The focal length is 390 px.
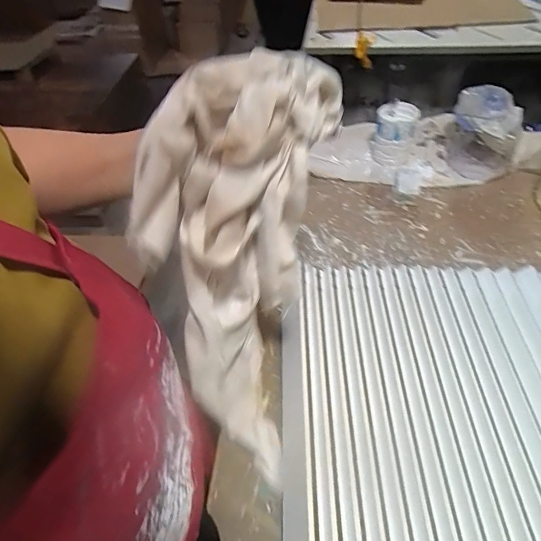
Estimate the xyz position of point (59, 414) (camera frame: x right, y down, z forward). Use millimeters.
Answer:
(-97, 66, 180)

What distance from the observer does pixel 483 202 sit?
0.622 metres

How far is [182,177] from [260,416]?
258 millimetres

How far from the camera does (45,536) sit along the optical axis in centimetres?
16.6

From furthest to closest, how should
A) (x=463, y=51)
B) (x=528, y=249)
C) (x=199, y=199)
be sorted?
(x=463, y=51) → (x=528, y=249) → (x=199, y=199)

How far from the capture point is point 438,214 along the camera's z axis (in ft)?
2.005

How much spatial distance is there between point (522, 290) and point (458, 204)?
0.649ft

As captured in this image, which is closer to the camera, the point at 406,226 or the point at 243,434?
the point at 243,434

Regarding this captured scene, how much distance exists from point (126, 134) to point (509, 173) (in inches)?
24.12

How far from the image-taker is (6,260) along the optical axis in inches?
7.44

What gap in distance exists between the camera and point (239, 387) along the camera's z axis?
41.0 cm

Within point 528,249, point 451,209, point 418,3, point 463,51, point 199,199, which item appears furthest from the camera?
point 418,3

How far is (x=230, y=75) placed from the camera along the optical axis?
10.74 inches

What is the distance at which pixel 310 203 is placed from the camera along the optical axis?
651mm

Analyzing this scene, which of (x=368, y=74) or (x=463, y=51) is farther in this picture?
(x=368, y=74)

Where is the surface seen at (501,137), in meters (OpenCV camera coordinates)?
(0.358, -0.206, 0.610)

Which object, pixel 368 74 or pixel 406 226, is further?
pixel 368 74

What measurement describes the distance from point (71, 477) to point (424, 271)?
431mm

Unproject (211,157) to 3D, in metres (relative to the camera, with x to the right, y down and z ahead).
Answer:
(-0.041, -0.078, 0.272)

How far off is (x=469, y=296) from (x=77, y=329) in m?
0.421

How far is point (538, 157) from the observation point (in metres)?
0.705

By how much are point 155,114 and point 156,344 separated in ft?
0.500

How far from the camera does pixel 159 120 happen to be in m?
0.247
